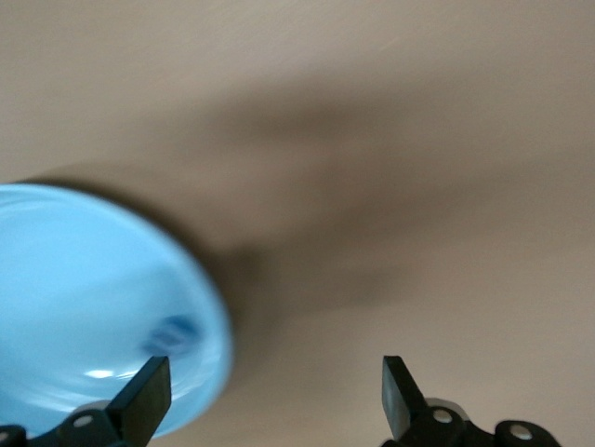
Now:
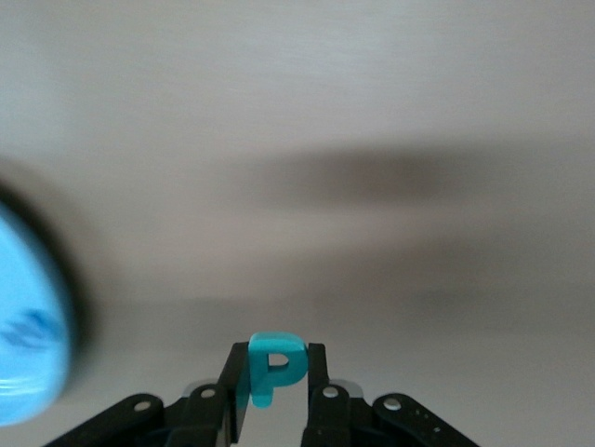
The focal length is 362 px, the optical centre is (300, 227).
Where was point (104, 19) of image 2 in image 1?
out of view
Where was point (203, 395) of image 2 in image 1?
on the gripper
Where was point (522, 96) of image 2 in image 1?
out of view
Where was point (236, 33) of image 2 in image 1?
out of view
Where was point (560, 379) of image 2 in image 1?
out of view
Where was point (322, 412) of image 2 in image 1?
on the gripper
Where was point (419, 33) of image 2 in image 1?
out of view
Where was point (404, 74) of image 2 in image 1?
out of view
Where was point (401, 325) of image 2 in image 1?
[552, 241]
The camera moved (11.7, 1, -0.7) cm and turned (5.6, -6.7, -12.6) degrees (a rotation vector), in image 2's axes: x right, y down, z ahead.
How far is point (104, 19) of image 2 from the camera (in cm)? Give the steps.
In image 1: out of view, so can't triangulate
Depth by eye: about 18.4 cm
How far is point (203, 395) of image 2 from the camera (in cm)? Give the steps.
In image 1: it moves with the camera, so can't triangulate
Depth by eye: about 11.6 cm
